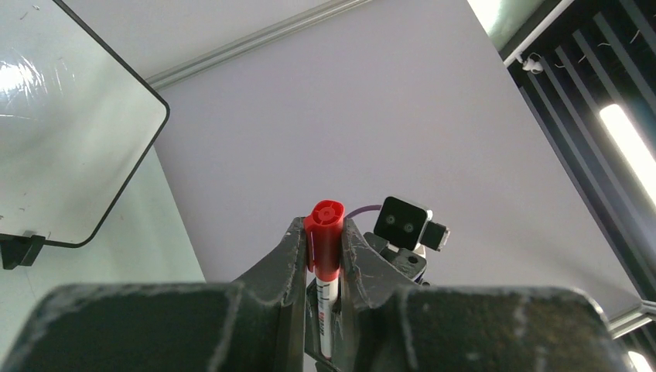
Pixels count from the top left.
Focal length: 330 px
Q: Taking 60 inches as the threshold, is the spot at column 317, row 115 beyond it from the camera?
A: No.
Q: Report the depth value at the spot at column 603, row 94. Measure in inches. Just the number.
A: 46.0
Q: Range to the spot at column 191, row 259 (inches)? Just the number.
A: 29.2
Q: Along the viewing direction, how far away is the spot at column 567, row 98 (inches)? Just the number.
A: 47.0
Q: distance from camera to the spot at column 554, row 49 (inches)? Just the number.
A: 45.7
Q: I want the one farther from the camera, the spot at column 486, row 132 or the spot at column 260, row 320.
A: spot at column 486, row 132
